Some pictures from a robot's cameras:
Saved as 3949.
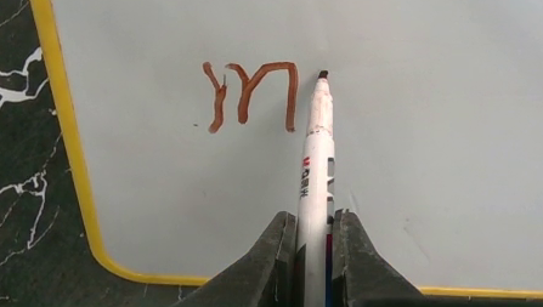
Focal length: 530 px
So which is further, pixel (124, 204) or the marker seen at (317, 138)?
Pixel (124, 204)
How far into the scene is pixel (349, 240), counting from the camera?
0.12 m
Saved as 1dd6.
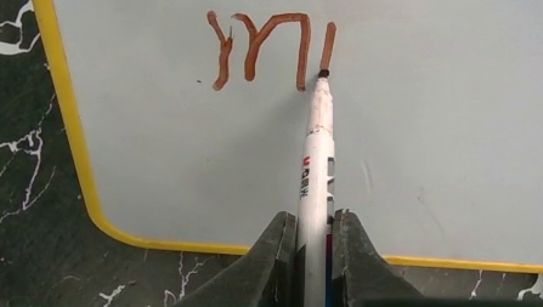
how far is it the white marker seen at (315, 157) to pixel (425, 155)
0.08 m
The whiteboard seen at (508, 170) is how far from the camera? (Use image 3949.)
0.22 m
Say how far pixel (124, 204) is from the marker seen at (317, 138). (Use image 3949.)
0.11 m
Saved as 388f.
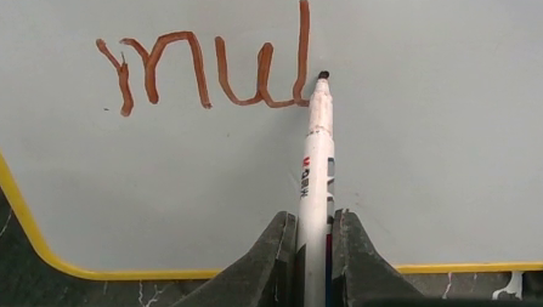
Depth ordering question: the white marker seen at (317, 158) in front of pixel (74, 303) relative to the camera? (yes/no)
Yes
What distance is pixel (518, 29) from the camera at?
0.17 m
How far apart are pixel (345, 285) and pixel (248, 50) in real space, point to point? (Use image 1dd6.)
0.11 m
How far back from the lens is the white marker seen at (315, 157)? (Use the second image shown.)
0.16 m
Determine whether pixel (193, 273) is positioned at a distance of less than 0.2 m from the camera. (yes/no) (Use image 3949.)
No
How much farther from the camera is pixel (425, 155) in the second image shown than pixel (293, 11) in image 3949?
0.04 m
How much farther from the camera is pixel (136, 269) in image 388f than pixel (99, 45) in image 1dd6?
0.08 m
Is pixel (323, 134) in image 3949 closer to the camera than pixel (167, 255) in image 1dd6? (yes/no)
Yes
